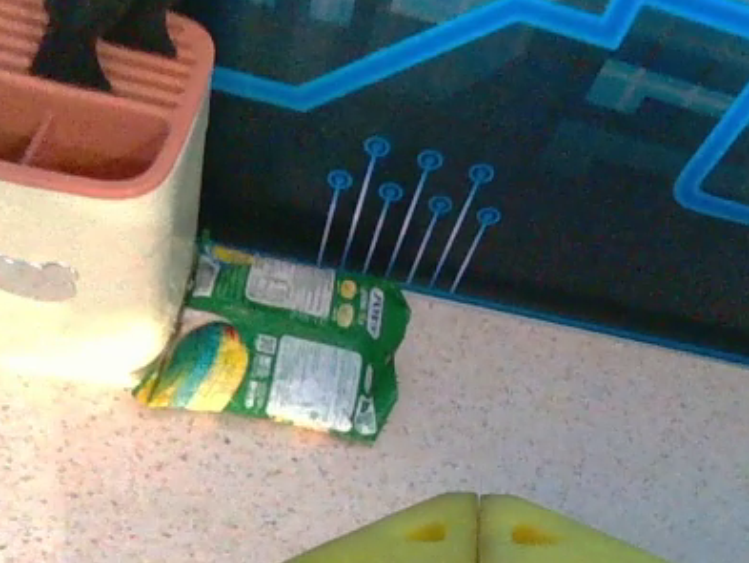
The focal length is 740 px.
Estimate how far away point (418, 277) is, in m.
0.604
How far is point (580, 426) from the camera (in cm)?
56.4
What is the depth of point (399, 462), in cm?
50.3
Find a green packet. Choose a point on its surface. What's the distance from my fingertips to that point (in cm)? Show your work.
Where the fingertips would meet: at (476, 537), depth ≈ 9.3 cm
Green packet: at (283, 340), depth ≈ 50.1 cm
Forward = object depth - fingertip depth = 50.1 - 9.3 = 40.8 cm
Right of the fingertips ≈ -12.5 cm
Down from the fingertips ≈ 1.7 cm
Straight-line distance = √(forward² + right² + down²) = √(40.8² + (-12.5)² + 1.7²) = 42.7 cm
